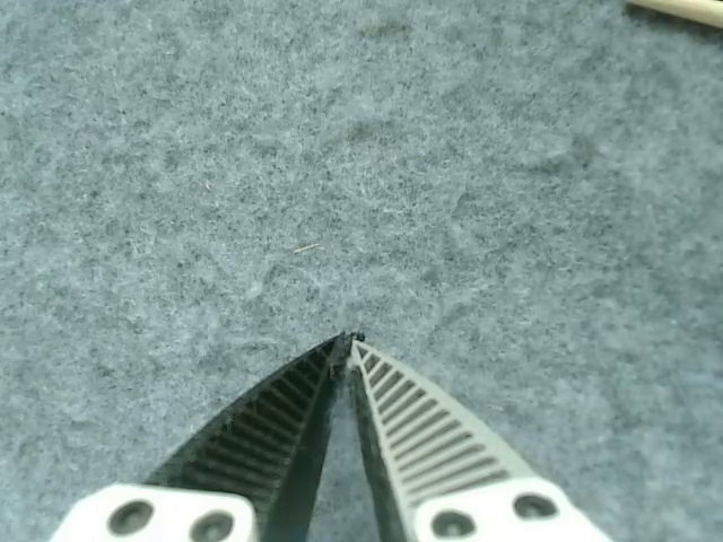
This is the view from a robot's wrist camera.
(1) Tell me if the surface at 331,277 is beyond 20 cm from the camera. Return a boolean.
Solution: false
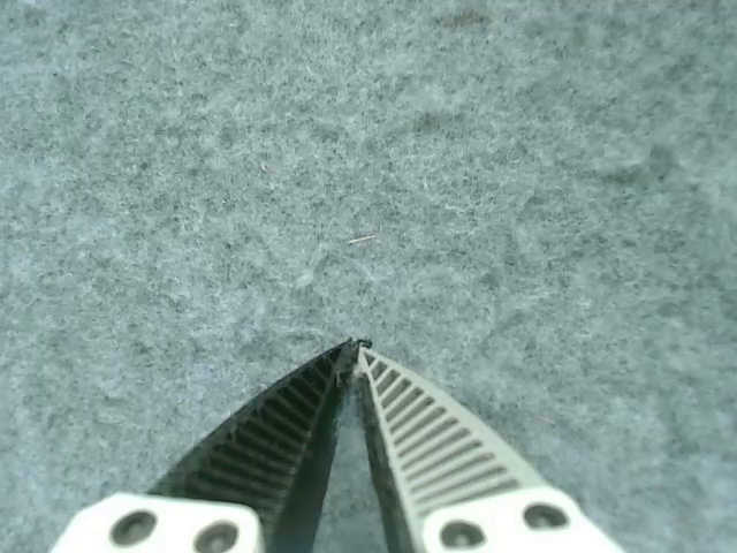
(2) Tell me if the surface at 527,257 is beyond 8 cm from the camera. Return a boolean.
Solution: true
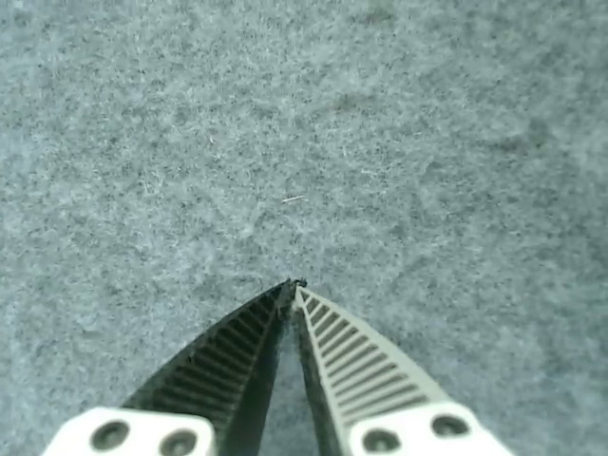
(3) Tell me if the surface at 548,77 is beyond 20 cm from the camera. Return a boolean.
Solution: false
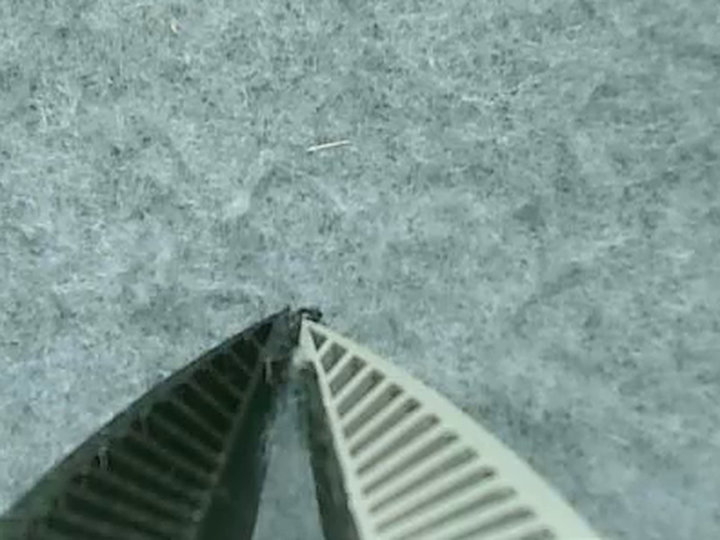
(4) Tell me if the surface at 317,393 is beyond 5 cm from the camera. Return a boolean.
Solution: true
